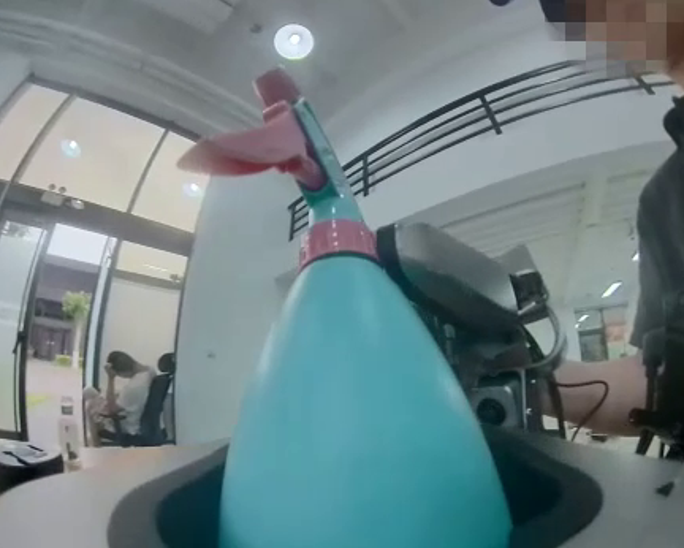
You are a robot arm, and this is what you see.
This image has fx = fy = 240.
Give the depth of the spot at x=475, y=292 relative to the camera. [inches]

4

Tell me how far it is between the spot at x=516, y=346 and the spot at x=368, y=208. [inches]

85

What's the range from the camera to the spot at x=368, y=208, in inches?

87

